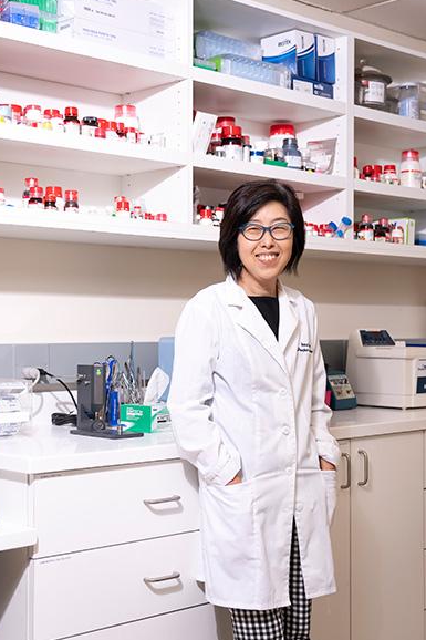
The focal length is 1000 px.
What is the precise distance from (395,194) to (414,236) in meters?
0.29

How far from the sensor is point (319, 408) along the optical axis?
2640 mm

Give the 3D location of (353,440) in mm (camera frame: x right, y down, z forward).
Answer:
(426, 364, 3029)

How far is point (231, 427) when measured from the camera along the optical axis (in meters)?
2.42

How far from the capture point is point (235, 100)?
3.23 m

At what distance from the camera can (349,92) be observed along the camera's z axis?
344cm

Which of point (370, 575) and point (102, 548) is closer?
point (102, 548)

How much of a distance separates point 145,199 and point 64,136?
0.47 meters

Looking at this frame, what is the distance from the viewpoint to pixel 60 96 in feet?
9.88

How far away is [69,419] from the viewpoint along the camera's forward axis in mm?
2873

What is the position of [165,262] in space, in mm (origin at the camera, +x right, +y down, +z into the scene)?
(-161, -192, 3375)

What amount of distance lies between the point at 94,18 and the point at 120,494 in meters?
1.31

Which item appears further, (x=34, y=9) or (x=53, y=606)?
(x=34, y=9)

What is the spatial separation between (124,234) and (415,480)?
125 centimetres

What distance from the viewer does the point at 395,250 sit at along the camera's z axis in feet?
11.8

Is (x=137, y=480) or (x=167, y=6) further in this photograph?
(x=167, y=6)

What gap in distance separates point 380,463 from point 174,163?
3.68 feet

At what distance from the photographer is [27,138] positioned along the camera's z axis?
8.46 ft

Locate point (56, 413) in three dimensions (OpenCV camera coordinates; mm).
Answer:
(-454, 272, 2922)

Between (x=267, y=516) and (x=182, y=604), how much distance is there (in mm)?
353

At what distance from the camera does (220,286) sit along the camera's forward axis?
2.50 m

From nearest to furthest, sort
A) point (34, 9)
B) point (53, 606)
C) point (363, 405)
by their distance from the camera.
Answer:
1. point (53, 606)
2. point (34, 9)
3. point (363, 405)

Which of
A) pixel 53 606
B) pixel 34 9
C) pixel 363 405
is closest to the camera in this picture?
pixel 53 606
